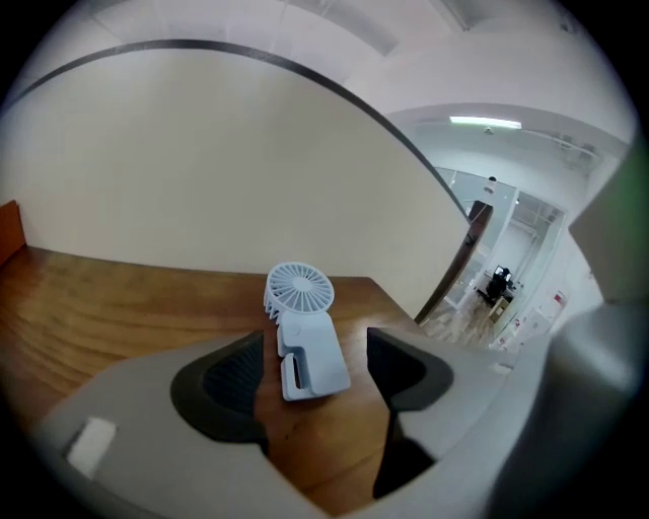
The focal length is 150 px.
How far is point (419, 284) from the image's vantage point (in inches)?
18.34

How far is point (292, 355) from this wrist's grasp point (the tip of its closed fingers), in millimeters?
36

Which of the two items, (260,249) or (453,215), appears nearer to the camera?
(260,249)

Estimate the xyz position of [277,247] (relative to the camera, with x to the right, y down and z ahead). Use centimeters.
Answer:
(-5.7, -1.2, 19.7)

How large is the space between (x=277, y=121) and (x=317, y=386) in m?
0.235

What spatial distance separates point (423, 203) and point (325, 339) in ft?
1.081

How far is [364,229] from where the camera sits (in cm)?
24.6

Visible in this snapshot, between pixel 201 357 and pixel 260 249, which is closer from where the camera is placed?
pixel 201 357

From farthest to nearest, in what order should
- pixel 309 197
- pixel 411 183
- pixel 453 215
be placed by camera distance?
pixel 453 215, pixel 411 183, pixel 309 197

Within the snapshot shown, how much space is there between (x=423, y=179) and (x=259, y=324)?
360 mm

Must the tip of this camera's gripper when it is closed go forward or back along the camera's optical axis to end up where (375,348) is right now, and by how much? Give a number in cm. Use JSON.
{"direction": "back", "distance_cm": 3.3}

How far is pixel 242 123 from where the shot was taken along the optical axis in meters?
0.114

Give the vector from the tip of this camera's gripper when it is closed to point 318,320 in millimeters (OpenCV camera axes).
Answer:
(-10, 0, 12)

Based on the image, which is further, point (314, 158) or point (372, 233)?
point (372, 233)

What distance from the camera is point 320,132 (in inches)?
5.88

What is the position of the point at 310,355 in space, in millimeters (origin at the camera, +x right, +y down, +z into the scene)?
(-7, 68, 95)

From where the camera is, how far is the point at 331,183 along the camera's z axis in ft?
0.611

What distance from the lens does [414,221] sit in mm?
295

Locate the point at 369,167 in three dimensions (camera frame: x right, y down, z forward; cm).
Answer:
(7.0, -12.8, 19.6)

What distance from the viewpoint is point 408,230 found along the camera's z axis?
0.299 m

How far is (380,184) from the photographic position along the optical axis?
21.8 cm

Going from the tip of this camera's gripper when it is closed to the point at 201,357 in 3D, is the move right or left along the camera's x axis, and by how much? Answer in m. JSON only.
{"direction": "left", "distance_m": 0.060}

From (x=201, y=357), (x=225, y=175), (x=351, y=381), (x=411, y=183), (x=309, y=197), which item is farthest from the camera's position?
(x=411, y=183)

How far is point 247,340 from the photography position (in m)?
0.076

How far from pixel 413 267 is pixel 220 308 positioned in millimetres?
436

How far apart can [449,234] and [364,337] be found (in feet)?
1.574

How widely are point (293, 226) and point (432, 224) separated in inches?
13.85
